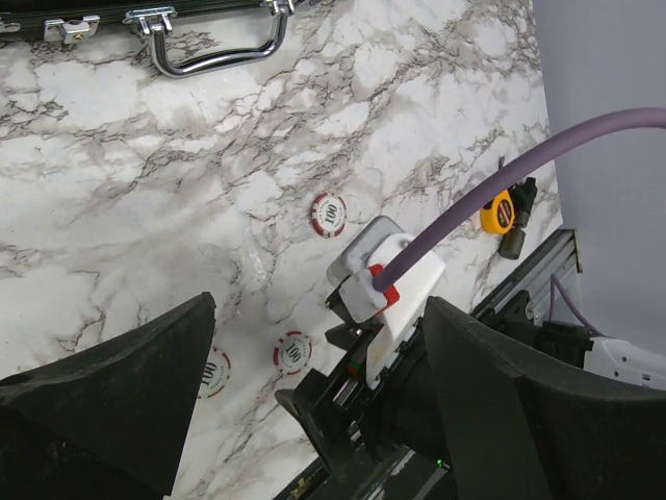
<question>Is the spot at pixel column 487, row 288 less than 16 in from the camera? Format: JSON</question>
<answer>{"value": false}</answer>
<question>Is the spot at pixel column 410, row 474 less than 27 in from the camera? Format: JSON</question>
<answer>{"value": true}</answer>
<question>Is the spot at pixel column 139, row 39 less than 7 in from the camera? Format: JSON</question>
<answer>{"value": false}</answer>
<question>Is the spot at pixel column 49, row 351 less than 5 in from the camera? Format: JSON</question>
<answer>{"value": false}</answer>
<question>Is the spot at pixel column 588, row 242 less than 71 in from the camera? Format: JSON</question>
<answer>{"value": true}</answer>
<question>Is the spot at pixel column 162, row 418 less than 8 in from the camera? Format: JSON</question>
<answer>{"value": true}</answer>
